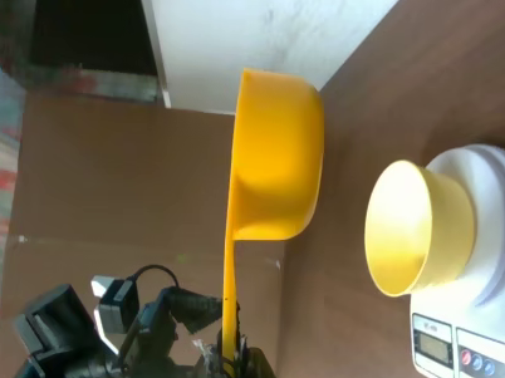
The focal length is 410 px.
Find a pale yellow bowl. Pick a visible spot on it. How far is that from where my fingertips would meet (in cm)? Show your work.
Where the fingertips would meet: at (239, 367), depth ≈ 9.5 cm
Pale yellow bowl: at (417, 216), depth ≈ 40.2 cm
Forward = object depth − fingertip depth = 40.2 − 9.5 = 30.7 cm
Right of the fingertips ≈ 17.6 cm
Down from the fingertips ≈ -3.6 cm
Straight-line distance = √(forward² + right² + down²) = √(30.7² + 17.6² + (-3.6)²) = 35.6 cm
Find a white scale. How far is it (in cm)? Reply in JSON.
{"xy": [474, 313], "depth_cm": 33.8}
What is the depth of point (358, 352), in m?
0.612
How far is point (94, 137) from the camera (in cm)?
110.0
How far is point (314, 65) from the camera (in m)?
0.828
